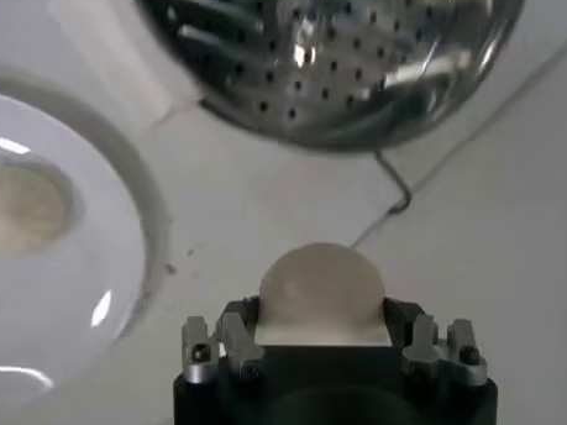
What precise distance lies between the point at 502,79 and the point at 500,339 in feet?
1.61

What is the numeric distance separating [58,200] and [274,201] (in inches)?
9.26

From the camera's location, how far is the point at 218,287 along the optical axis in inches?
20.36

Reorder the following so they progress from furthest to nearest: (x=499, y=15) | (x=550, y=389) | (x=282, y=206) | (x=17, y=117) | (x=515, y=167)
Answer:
(x=550, y=389) > (x=515, y=167) > (x=282, y=206) > (x=17, y=117) > (x=499, y=15)

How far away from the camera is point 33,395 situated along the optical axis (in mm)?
471

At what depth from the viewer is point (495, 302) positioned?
727mm

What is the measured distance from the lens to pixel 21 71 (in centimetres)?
38.0

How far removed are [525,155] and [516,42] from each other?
0.584ft

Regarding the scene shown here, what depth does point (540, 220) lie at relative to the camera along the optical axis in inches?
27.67

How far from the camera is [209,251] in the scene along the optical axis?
499 mm

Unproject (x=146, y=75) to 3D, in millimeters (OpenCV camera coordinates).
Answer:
(-139, -139, 417)

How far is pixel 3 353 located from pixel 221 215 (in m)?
0.28

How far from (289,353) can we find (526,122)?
0.64 meters

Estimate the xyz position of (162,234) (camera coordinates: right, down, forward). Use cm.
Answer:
(-13.9, 2.5, 47.2)

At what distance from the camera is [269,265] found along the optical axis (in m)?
0.53

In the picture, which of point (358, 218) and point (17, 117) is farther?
point (358, 218)

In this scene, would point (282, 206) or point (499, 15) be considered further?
point (282, 206)

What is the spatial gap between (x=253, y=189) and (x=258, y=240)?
67mm

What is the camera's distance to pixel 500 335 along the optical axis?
0.76 metres

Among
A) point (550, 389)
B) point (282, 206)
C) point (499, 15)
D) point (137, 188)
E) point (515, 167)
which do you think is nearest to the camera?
point (499, 15)

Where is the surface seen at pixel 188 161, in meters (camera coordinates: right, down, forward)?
(-0.106, -0.057, 0.457)

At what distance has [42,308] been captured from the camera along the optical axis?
446mm

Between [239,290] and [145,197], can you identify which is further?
[239,290]
